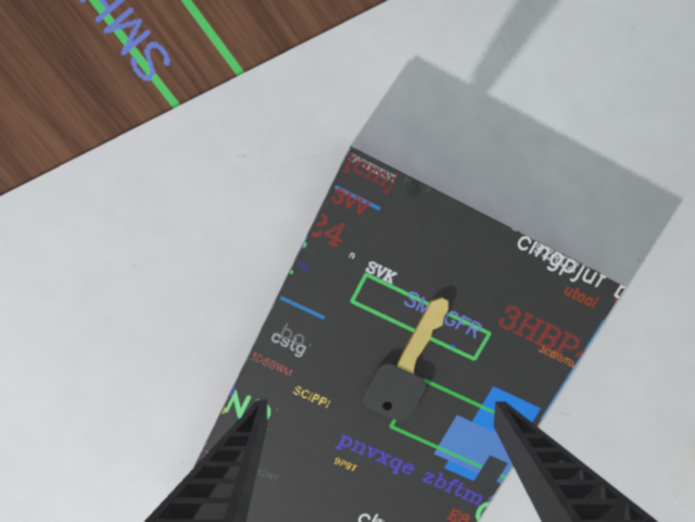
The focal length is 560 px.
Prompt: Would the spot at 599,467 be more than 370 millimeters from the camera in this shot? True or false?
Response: False

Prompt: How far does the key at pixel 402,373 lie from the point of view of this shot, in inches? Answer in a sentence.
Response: The key at pixel 402,373 is at a depth of 8.7 inches.

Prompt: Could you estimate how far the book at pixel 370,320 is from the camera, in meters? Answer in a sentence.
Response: The book at pixel 370,320 is at a depth of 0.218 meters.

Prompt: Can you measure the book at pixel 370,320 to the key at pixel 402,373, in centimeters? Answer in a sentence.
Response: distance from the book at pixel 370,320 to the key at pixel 402,373 is roughly 2.5 centimeters

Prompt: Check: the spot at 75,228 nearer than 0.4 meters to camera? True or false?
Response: True

